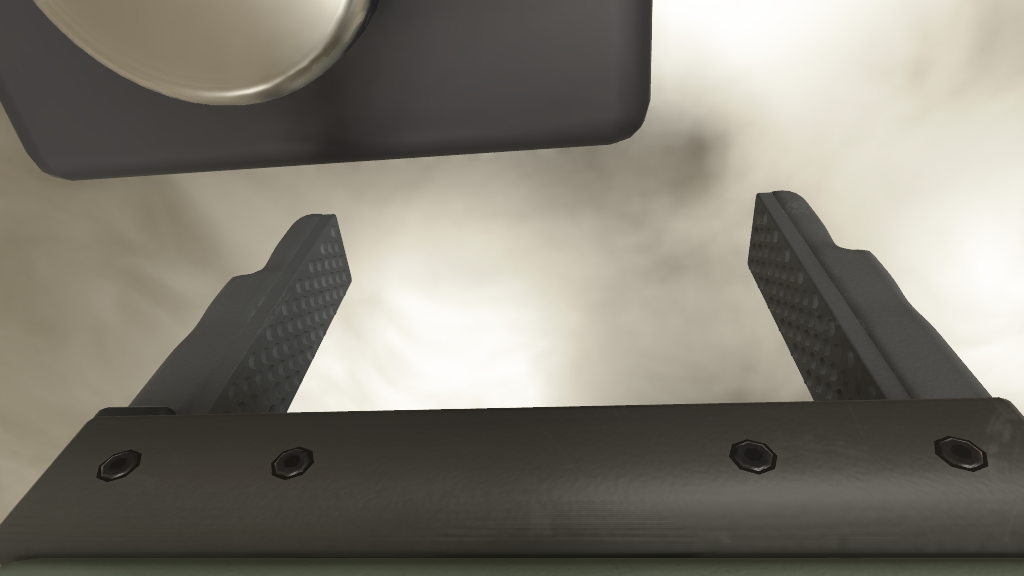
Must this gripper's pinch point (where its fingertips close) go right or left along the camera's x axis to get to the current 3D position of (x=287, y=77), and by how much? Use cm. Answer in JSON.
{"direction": "left", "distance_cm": 4.7}

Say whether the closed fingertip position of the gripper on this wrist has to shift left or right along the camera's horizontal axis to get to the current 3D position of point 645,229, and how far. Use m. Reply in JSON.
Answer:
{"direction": "right", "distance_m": 0.034}

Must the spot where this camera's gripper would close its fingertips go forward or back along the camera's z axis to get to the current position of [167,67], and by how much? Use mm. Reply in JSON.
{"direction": "back", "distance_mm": 49}

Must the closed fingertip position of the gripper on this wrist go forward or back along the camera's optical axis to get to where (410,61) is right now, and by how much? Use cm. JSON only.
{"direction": "back", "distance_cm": 1.8}

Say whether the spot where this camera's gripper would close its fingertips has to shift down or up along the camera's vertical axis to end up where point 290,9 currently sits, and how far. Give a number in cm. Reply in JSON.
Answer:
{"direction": "up", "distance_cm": 3.4}

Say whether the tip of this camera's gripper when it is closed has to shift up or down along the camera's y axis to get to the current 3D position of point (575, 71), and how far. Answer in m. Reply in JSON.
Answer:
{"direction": "up", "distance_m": 0.036}

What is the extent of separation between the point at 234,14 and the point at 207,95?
0.63 inches

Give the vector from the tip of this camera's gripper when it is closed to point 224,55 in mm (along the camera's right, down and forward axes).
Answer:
(-57, -28, -50)

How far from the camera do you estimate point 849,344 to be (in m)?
0.105

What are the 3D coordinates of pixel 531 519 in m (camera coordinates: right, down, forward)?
(0.002, 0.023, 0.065)

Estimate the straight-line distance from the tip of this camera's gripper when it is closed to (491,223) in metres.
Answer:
0.046

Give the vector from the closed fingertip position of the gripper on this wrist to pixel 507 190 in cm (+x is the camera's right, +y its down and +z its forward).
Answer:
(-0.9, -1.7, 3.7)

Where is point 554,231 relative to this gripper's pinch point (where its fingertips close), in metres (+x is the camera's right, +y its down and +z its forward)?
(0.006, -0.006, 0.043)

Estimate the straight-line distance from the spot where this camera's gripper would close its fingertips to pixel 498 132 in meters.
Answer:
0.028

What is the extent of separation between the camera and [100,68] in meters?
0.150

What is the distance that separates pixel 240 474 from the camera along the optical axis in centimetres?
7.3

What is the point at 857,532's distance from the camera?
6.0 centimetres

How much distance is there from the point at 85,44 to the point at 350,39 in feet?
0.152

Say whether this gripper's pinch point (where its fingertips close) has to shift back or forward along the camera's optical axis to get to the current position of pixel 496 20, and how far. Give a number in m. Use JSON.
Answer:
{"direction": "back", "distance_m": 0.024}

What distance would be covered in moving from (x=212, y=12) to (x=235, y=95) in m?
0.014
